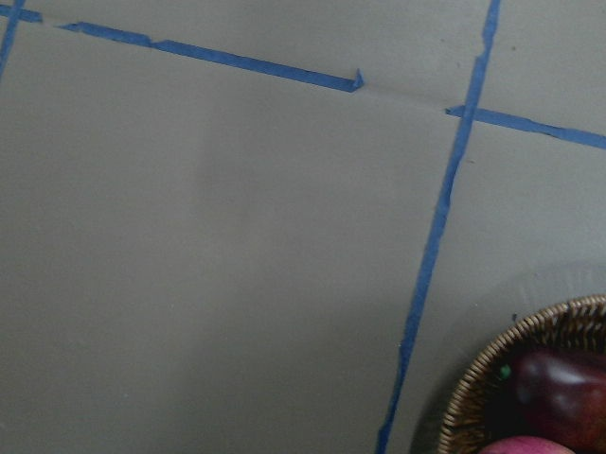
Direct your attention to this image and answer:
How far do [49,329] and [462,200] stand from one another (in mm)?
352

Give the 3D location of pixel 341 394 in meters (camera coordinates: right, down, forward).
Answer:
(0.029, 0.132, 0.340)

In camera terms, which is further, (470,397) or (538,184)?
(538,184)

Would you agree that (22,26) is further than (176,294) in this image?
Yes

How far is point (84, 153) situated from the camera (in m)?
0.369

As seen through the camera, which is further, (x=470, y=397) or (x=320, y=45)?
(x=320, y=45)

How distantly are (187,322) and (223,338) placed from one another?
33 millimetres

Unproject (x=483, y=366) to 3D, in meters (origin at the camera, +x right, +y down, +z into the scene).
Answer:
(0.119, 0.093, 0.290)

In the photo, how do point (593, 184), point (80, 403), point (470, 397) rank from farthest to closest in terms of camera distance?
point (80, 403) > point (593, 184) > point (470, 397)

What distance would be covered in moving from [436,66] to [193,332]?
0.288 m

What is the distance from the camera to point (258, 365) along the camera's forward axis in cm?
34.8

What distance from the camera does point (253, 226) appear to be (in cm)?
35.4

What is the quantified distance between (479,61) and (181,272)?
291 mm

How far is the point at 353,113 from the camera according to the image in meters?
0.351

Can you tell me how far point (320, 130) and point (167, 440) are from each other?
10.96 inches

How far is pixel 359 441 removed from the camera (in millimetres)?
337

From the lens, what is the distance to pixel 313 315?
346 mm

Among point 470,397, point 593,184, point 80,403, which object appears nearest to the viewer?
point 470,397

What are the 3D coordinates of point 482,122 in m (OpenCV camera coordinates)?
(0.139, -0.080, 0.341)

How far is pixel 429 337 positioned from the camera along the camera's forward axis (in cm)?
33.6

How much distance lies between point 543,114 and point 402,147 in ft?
0.361

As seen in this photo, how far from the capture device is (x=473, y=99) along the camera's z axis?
34.3 centimetres

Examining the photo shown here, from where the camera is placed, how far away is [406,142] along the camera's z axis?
13.61 inches
